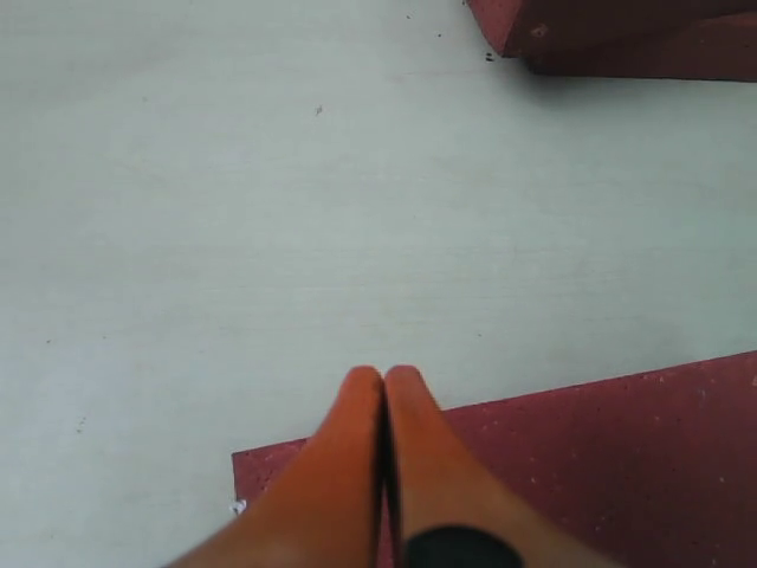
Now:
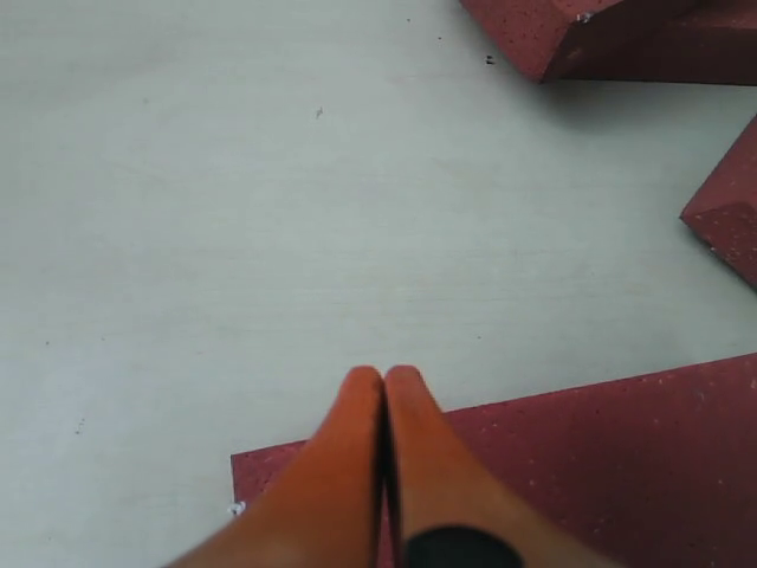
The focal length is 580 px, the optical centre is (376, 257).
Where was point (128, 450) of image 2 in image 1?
[129, 449]
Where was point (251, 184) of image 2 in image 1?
[250, 182]
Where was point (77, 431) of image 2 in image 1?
[78, 430]
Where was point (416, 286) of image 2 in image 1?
[416, 284]
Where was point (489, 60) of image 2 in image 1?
[488, 58]
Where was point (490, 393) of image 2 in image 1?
[490, 391]
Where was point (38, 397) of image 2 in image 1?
[39, 396]
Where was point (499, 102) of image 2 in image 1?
[500, 99]
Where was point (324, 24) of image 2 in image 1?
[323, 22]
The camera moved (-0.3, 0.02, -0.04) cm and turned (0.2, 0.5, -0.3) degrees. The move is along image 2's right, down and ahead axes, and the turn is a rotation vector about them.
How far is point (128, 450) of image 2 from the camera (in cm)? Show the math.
In image 1: (129, 449)
Lens distortion: small
Without the rotation = (129, 449) rotated by (-0.2, -0.5, 0.3) degrees = (122, 451)
Parallax in x = 122 - 128 = -6 px, too small to triangulate
Depth ≈ 25.3 cm
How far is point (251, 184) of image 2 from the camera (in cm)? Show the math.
In image 1: (250, 182)
Lens distortion: small
Without the rotation = (250, 182) rotated by (-0.2, -0.5, 0.3) degrees = (245, 183)
Parallax in x = 245 - 251 = -6 px, too small to triangulate
Depth ≈ 31.1 cm
